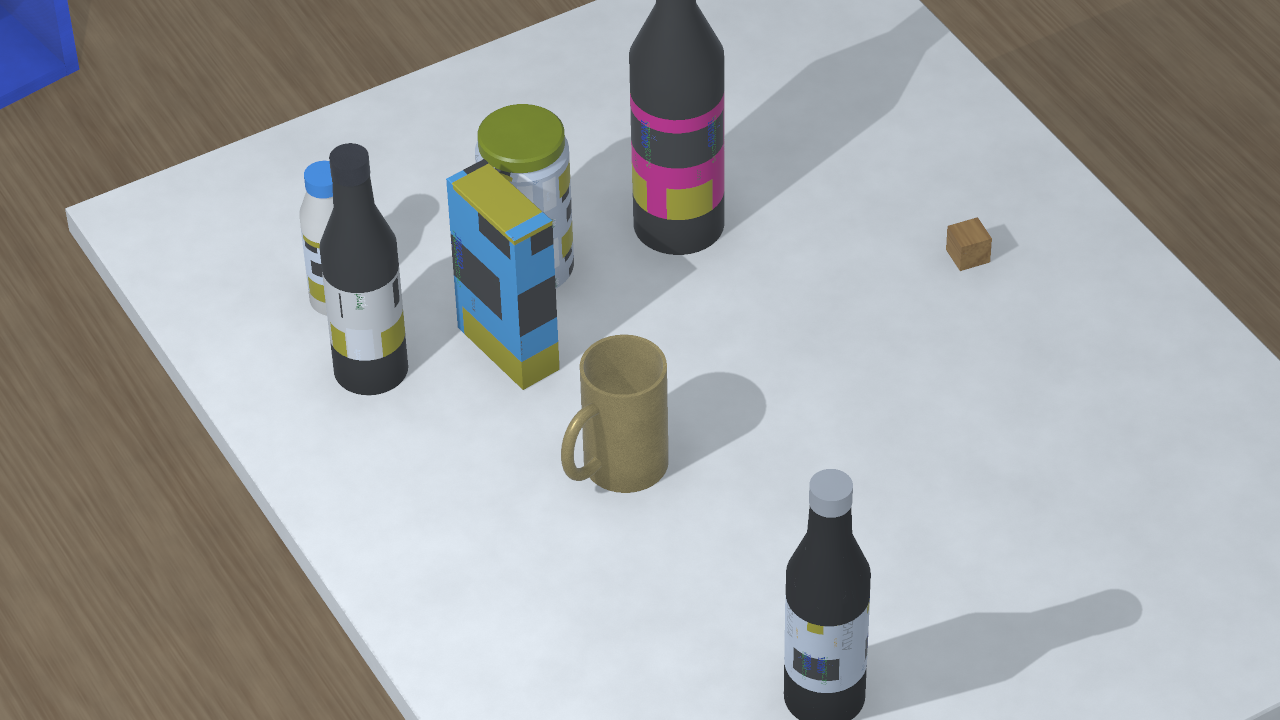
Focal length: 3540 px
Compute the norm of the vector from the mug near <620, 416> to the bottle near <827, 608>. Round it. Roughly 0.3 metres.
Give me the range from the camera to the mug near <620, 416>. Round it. Roughly 2.7 metres.
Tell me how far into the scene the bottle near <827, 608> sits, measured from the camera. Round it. Roughly 2.5 metres.
